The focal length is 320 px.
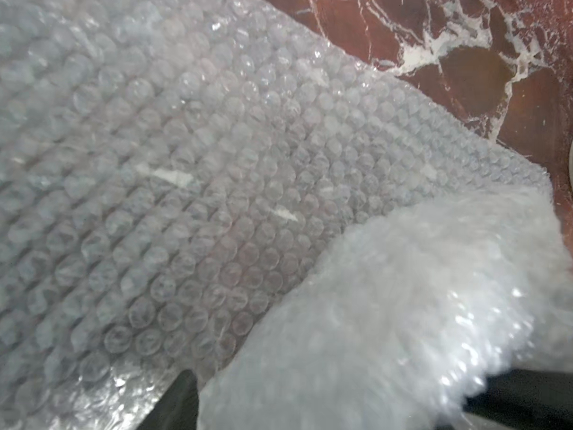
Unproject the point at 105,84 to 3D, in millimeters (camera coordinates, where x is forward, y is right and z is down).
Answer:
(117, -67, -46)

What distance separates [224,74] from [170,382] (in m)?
0.12

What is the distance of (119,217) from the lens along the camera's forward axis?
4.72 inches

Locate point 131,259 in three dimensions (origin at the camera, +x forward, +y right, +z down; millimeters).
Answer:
(122, -59, 16)

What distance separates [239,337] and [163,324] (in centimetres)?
3.2

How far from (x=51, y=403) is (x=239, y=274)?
75mm

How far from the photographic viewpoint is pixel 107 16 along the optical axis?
11.8cm

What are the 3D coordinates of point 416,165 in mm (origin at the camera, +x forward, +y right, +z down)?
(187, 77, -28)

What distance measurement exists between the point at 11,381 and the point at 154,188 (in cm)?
7.4

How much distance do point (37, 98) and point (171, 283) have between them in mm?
77

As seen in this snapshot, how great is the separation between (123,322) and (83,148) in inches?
2.42

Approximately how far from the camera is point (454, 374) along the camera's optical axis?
0.08 meters

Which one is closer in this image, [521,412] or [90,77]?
[521,412]

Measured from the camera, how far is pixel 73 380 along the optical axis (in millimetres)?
114

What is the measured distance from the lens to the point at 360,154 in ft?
0.56

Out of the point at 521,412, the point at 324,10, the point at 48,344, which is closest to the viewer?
the point at 521,412

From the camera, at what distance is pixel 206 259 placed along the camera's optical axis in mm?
133

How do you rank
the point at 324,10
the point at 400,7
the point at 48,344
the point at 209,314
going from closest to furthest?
the point at 48,344 → the point at 209,314 → the point at 324,10 → the point at 400,7

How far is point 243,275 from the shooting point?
0.14 meters

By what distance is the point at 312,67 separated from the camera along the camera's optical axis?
15.7 centimetres

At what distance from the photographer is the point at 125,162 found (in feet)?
0.40

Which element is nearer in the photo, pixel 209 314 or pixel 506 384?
pixel 506 384
